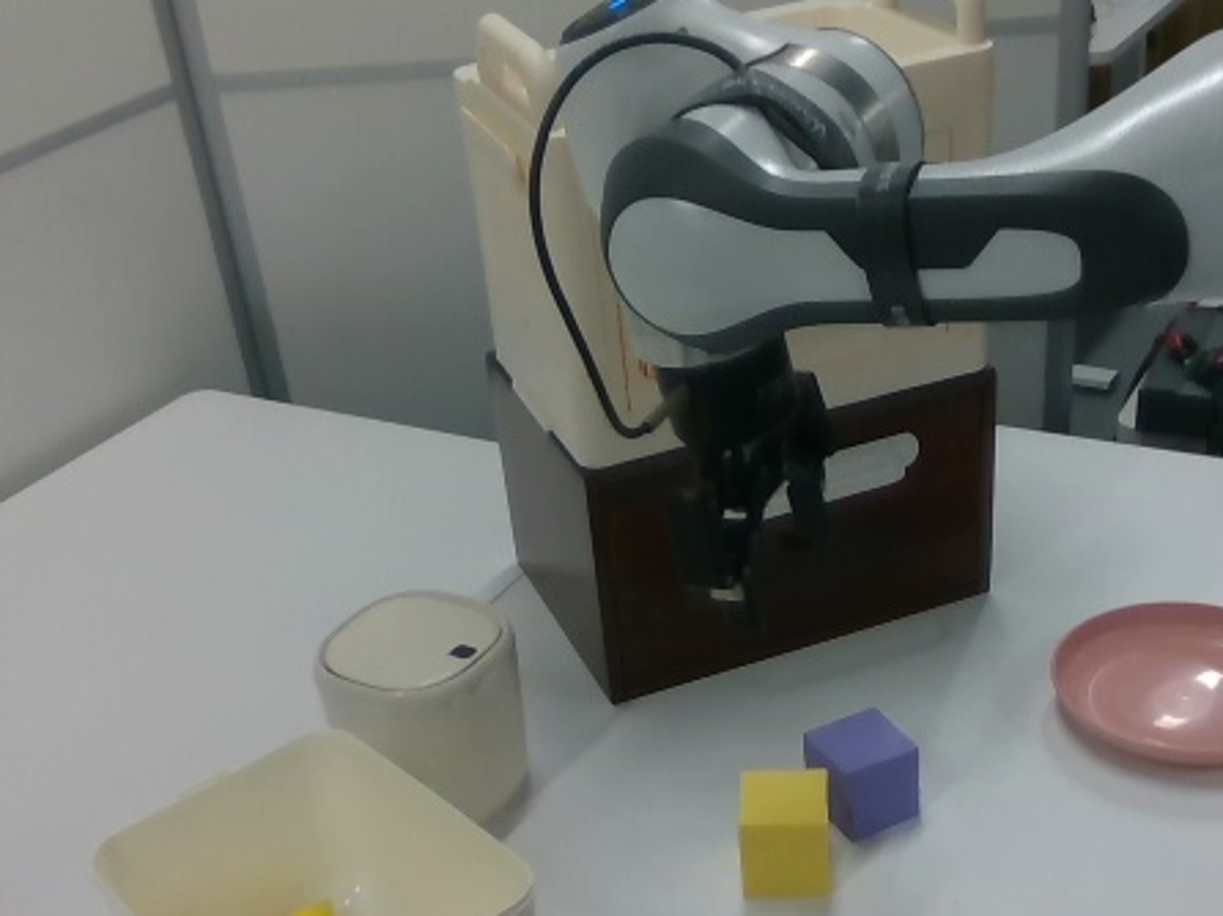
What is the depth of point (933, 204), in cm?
65.9
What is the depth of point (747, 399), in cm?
89.4
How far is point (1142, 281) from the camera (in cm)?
64.6
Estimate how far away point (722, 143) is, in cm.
71.1
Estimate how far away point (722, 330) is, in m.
0.74
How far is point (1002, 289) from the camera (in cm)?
66.8
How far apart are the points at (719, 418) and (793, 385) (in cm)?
4.9
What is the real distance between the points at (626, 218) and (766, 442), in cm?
24.9
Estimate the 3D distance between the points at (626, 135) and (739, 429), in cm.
17.3
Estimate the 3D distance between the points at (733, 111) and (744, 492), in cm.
25.5
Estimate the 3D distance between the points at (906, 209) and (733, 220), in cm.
7.5
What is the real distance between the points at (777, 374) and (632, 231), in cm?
19.8
